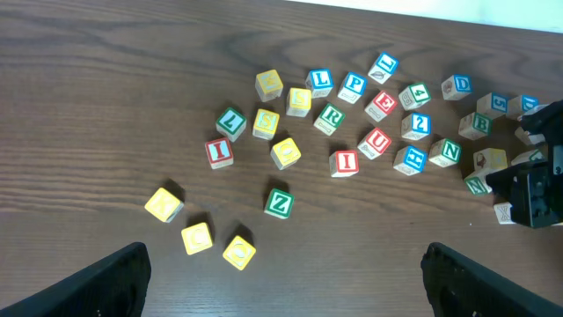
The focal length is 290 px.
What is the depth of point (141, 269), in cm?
9.2
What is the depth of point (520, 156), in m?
0.465
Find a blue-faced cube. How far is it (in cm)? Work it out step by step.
Location: (319, 84)
Opposite edges: (317, 69), (321, 97)
Apparent size = √((321 − 317)² + (97 − 69)²) = 28 px
True size ≈ 4.0 cm
Distance from the camera = focal length × true size ÷ apparent size = 290 × 4.0 ÷ 28 = 41.4 cm
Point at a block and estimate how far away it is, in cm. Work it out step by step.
Location: (239, 252)
Opposite edges: (231, 264), (247, 242)
Apparent size = √((247 − 231)² + (264 − 242)²) = 27 px
True size ≈ 3.1 cm
Distance from the camera = focal length × true size ÷ apparent size = 290 × 3.1 ÷ 27 = 33.3 cm
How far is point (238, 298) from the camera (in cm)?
35.4
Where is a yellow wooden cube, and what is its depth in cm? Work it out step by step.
Location: (196, 237)
Opposite edges: (183, 242), (210, 234)
Apparent size = √((210 − 183)² + (242 − 234)²) = 28 px
True size ≈ 3.1 cm
Distance from the camera = focal length × true size ÷ apparent size = 290 × 3.1 ÷ 28 = 32.1 cm
